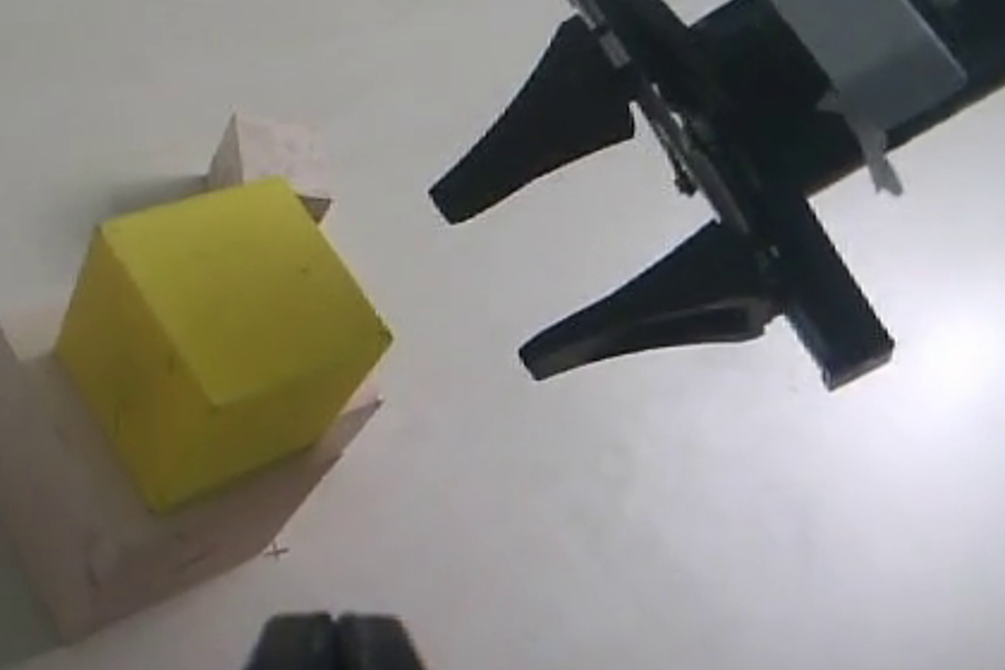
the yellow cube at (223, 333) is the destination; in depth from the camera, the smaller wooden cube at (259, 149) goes closer
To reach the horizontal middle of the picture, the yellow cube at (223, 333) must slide right.
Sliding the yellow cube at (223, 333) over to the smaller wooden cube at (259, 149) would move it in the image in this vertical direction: up.
